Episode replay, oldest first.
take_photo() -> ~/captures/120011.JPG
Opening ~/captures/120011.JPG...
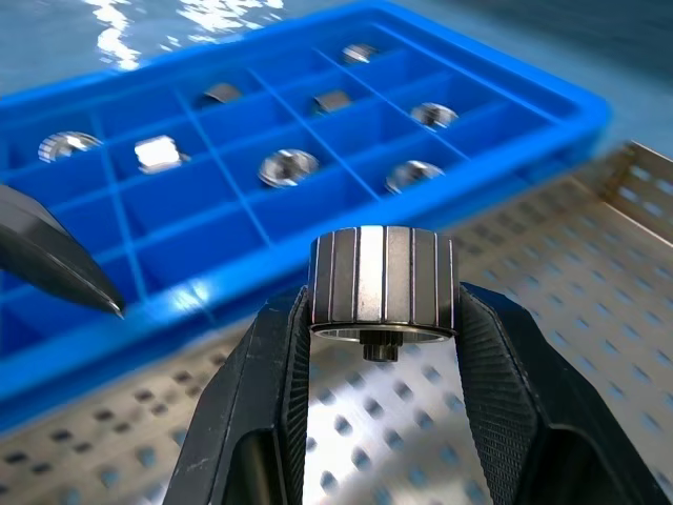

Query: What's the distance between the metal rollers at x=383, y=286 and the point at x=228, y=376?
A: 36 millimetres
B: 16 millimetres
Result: A
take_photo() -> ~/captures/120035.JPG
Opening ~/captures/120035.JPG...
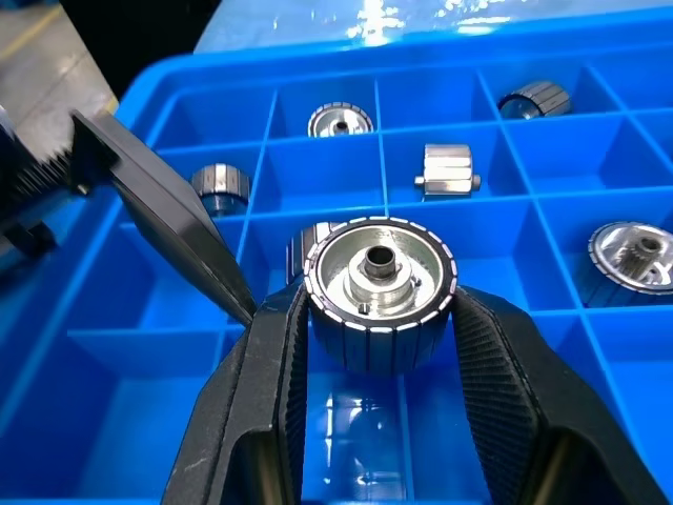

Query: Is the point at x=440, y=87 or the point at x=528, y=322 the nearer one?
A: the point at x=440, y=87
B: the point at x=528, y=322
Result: B
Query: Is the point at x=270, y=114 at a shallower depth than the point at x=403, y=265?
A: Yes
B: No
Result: B
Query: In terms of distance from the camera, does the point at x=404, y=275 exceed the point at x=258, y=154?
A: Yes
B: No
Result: B
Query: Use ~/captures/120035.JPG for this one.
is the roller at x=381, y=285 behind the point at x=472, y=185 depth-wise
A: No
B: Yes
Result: A
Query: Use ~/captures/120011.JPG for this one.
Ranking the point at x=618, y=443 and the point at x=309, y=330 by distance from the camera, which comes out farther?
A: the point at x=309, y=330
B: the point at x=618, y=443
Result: A
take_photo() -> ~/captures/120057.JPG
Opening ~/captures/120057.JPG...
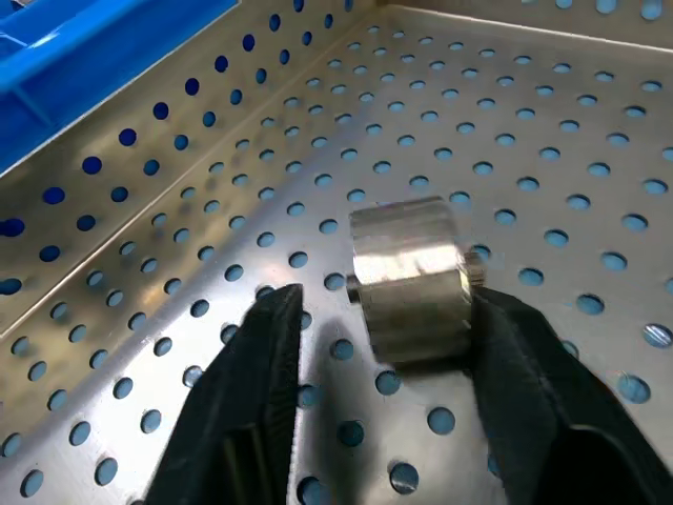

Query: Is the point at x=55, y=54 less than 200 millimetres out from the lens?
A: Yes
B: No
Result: A
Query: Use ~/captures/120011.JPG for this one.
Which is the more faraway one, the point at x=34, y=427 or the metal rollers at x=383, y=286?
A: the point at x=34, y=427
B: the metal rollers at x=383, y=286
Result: A
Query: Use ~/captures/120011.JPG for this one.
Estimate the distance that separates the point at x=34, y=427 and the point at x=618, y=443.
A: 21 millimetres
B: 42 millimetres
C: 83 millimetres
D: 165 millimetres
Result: D
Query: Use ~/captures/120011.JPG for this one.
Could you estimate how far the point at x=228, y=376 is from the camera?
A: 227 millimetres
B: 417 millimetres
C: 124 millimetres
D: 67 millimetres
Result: D
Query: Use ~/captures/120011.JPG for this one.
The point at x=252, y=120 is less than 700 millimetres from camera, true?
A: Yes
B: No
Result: A
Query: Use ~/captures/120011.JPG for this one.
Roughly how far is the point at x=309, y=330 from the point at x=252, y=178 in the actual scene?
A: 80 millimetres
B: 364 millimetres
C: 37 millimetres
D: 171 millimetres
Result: D
